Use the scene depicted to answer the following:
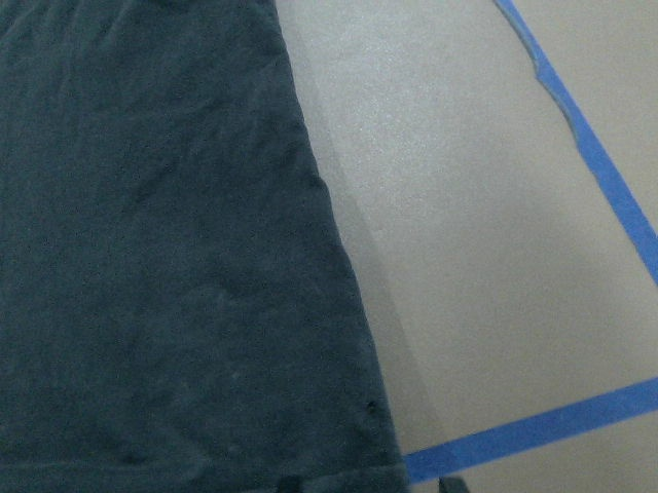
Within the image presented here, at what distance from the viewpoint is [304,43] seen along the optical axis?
250mm

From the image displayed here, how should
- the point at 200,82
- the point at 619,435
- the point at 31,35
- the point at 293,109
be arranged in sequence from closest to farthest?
the point at 619,435
the point at 293,109
the point at 200,82
the point at 31,35

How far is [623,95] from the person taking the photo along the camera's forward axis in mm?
209

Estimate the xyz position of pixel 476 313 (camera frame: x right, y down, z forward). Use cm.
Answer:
(5.6, 2.6, 18.3)

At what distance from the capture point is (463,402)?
0.171 m

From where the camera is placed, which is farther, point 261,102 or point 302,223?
point 261,102

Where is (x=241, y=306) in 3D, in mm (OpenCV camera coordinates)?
(-36, 25, 194)

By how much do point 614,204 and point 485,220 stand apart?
0.051m

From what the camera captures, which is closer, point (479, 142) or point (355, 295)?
point (355, 295)

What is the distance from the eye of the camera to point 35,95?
26.4cm

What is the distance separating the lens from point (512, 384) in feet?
0.561

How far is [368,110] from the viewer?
0.747 ft

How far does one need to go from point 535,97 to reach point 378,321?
12.6 centimetres

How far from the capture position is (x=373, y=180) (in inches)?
8.36

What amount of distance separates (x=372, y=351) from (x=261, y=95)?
0.138 metres

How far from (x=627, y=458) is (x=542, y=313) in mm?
54

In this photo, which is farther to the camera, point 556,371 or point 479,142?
point 479,142

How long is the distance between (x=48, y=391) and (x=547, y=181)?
22.4 centimetres

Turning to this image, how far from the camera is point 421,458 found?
167mm

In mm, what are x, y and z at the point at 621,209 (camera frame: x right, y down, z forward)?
(116, -14, 190)

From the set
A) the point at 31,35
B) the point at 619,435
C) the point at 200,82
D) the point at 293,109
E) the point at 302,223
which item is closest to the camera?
the point at 619,435

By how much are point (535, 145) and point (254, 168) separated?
0.410ft

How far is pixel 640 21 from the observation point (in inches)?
8.77
